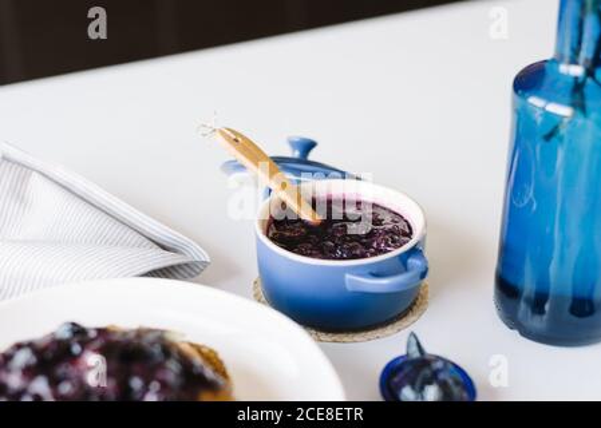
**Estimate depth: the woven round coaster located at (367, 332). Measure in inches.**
35.0 inches

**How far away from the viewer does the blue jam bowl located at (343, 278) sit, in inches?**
33.7 inches

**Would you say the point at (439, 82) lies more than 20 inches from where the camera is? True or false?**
true

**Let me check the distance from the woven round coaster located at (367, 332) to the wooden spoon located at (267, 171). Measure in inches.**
4.7 inches

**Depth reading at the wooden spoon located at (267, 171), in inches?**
35.8 inches

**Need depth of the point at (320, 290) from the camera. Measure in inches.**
34.0 inches

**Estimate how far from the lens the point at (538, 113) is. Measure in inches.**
32.7 inches

